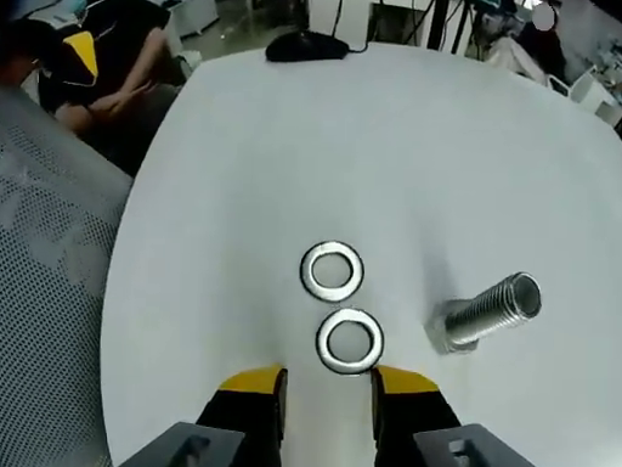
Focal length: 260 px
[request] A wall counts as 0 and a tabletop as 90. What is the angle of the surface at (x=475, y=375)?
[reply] 90°.
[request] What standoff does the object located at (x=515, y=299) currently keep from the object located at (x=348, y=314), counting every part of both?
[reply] 2.5 centimeters.
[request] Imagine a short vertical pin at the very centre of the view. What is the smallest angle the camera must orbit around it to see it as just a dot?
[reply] 30°.
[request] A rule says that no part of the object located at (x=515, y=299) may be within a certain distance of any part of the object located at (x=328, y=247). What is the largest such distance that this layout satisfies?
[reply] 4.5 centimeters.
